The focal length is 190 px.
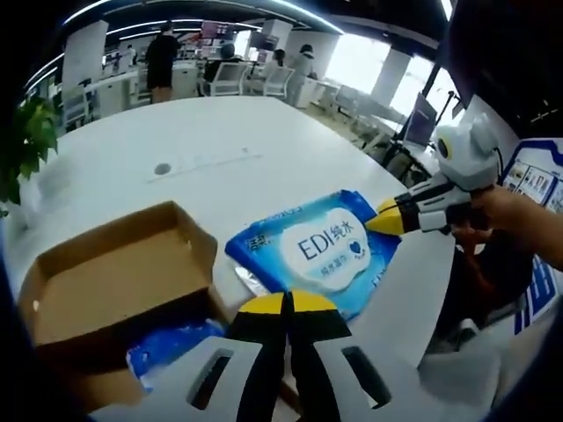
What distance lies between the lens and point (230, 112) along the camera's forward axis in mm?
633

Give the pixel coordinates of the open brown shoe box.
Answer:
(114,272)

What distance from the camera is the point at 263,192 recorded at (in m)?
0.362

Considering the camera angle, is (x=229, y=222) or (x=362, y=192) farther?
(x=362, y=192)

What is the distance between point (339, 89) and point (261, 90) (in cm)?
246.6

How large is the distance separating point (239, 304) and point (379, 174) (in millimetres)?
593

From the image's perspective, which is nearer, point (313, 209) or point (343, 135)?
point (313, 209)

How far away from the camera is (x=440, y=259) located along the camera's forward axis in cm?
37.2

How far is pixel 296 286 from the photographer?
132mm

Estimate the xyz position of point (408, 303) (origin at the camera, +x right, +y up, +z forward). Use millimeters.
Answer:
(223, -176, 260)

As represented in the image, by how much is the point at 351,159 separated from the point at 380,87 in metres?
4.623

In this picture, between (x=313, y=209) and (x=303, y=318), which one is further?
(x=313, y=209)

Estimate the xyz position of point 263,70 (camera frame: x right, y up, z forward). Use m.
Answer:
(-0.399, 2.194, 2.325)

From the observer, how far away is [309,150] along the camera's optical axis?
549 millimetres

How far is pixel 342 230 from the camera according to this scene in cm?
18.7

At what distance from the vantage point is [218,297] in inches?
4.98

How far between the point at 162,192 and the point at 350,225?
321 mm

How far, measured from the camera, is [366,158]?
0.657 meters
